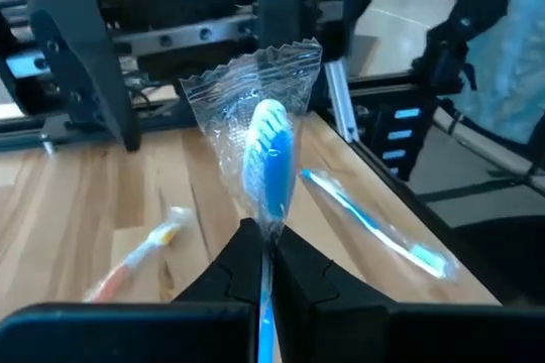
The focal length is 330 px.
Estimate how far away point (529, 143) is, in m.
1.770
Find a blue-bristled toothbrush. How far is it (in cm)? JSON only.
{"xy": [432, 261], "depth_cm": 27.8}
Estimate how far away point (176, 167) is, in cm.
43.2
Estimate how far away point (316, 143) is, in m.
0.465
